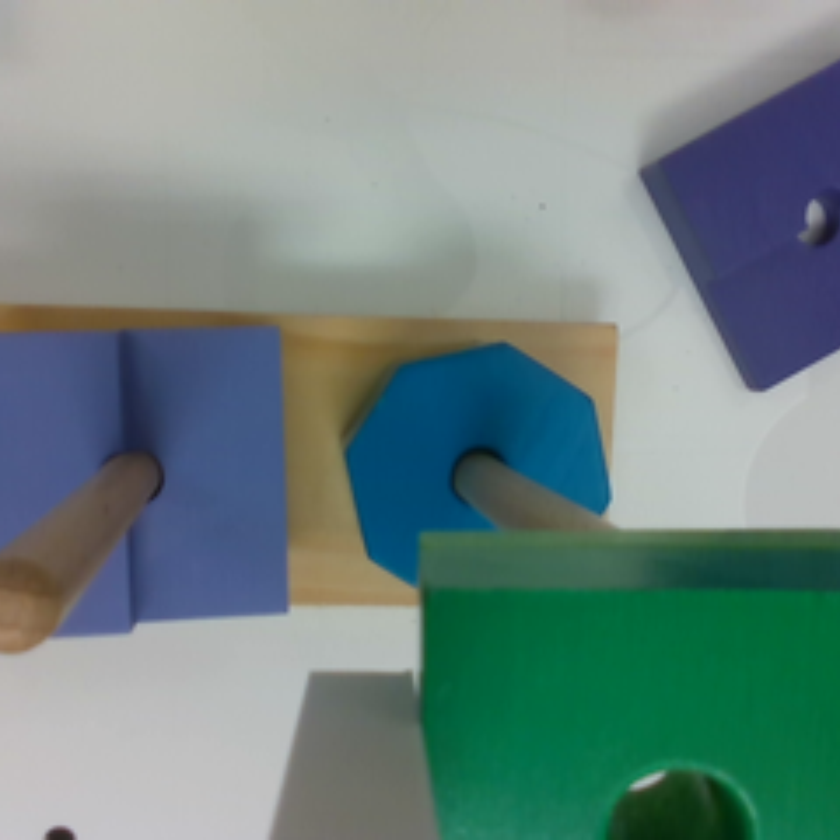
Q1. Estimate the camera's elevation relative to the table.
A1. 33.0 cm

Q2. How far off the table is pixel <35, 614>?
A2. 18.3 cm

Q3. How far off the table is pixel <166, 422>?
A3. 4.8 cm

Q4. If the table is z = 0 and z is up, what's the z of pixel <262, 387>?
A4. 4.7 cm

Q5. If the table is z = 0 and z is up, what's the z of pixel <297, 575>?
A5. 1.7 cm

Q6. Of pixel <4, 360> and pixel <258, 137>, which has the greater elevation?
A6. pixel <4, 360>

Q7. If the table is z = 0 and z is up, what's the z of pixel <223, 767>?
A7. 0.0 cm

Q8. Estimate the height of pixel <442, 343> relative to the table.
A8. 1.9 cm

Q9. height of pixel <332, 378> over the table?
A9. 1.9 cm

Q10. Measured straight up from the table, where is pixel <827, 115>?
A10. 1.8 cm

